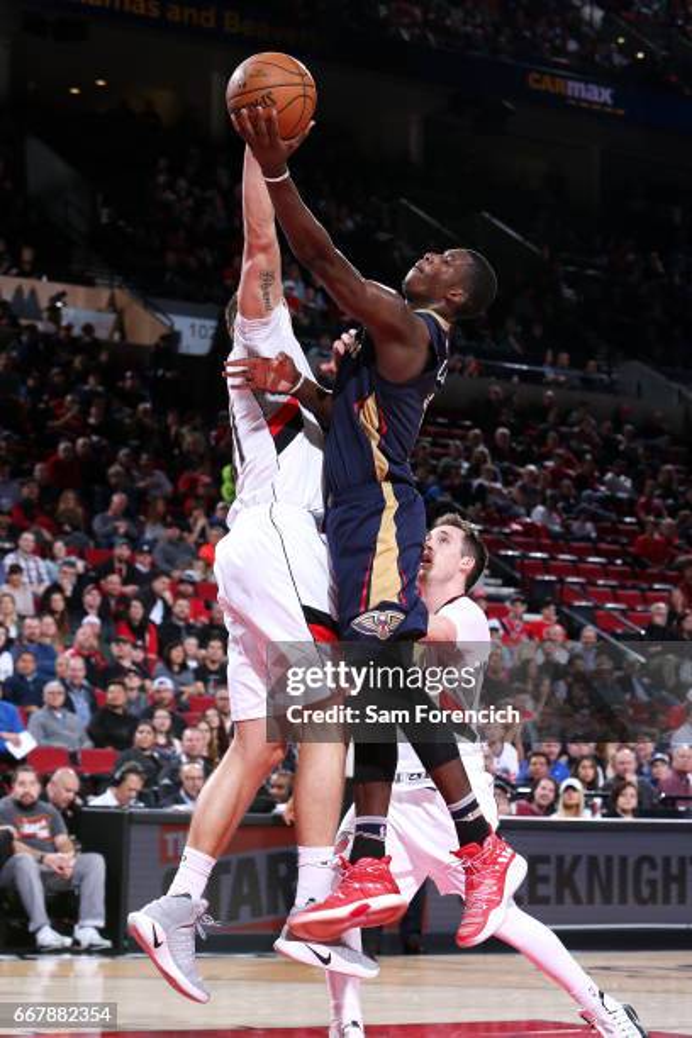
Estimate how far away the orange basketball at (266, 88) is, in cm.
548.0
